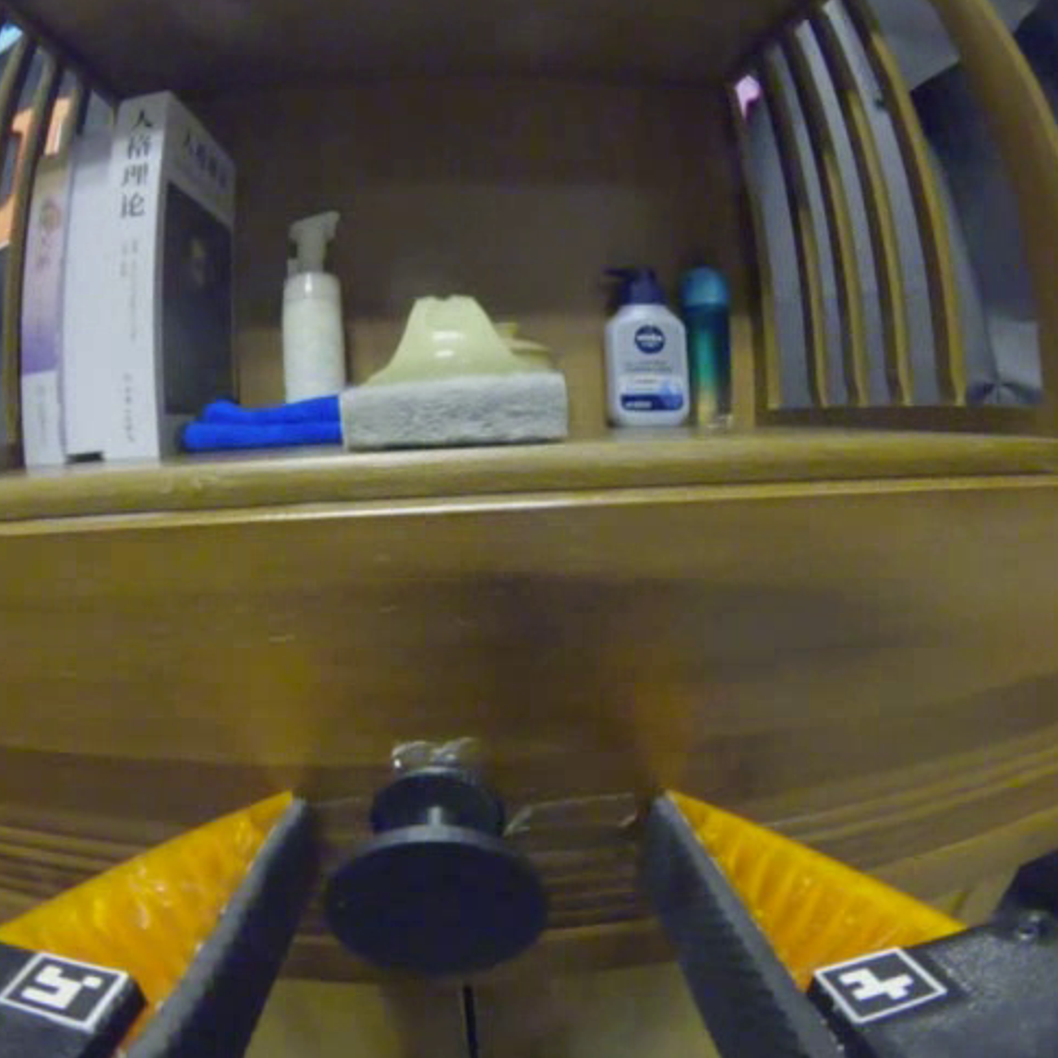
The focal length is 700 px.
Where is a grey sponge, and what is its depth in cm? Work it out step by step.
Location: (485, 409)
Opposite edges: (341, 418), (567, 404)
Span in the image = √((567 − 341)² + (418 − 404)²) = 226 px
True span ≈ 6.7 cm
Distance = focal length × true span / span in the image = 700 × 6.7 / 226 = 20.8 cm
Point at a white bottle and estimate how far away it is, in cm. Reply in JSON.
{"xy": [310, 289], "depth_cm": 46.6}
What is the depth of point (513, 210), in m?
0.51
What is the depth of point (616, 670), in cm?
13.8
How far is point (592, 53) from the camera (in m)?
0.44
